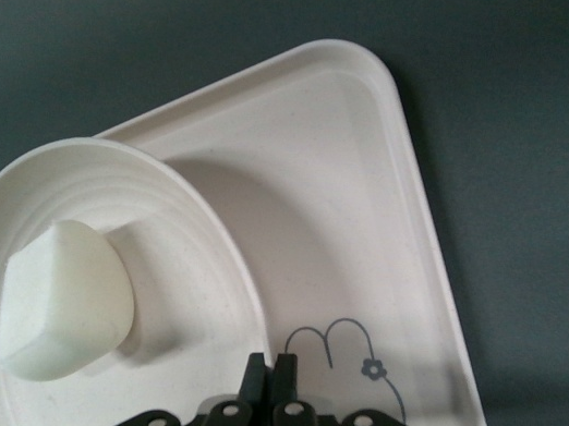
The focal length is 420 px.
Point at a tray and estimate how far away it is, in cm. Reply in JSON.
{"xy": [346, 181], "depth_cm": 18.3}
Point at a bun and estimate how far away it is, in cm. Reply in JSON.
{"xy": [65, 299], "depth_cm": 15.3}
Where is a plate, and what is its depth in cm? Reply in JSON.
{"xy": [158, 166], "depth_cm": 15.4}
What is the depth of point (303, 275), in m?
0.189
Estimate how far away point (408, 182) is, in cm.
17.4
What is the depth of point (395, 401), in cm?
17.3
